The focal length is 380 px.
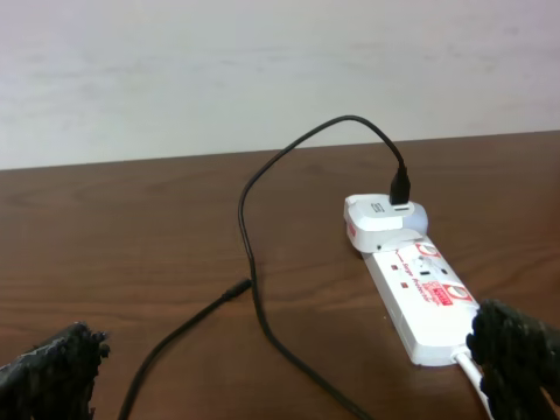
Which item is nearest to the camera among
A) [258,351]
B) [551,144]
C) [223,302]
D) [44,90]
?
[258,351]

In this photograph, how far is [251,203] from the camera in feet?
1.54

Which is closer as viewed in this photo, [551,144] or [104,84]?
[104,84]

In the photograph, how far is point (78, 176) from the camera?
0.55 m

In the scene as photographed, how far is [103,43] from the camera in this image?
0.51 metres

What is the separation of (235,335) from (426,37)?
494 mm

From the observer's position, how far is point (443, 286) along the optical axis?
0.30m

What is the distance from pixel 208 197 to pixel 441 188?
11.70 inches

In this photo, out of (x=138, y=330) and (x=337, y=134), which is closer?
(x=138, y=330)

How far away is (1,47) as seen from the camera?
0.50 metres

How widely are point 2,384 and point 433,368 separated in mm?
267

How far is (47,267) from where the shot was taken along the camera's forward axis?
37.5 centimetres

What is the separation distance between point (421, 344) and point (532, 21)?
0.53 meters

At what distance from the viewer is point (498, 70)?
22.84 inches

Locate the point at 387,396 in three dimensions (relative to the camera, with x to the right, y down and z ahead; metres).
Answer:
(0.071, 0.123, 0.251)

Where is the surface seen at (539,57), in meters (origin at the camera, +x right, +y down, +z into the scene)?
(0.391, -0.230, 0.575)

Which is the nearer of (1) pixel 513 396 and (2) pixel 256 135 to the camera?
(1) pixel 513 396

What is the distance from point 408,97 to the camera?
58.9 cm

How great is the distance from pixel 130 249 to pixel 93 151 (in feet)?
0.88

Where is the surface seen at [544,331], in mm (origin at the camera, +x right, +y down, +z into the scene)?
(52, 24, 76)

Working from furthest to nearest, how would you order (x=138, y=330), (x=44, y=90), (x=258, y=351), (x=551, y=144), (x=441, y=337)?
(x=551, y=144), (x=44, y=90), (x=138, y=330), (x=258, y=351), (x=441, y=337)

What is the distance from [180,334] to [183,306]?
31 millimetres

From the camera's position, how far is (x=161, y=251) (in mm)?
393
